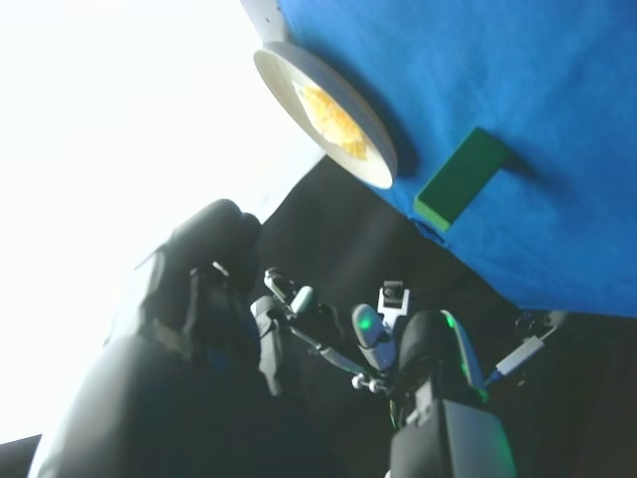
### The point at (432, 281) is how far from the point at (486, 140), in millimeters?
~365 millimeters

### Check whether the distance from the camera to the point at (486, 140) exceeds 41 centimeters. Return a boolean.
false

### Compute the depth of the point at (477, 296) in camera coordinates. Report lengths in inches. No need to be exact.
The depth is 21 inches.

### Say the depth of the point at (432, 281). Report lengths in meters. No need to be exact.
I'd estimate 0.54 meters.

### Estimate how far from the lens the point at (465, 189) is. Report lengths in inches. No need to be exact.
8 inches or so.

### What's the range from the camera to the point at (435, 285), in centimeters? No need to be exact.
Roughly 53 centimeters from the viewpoint.

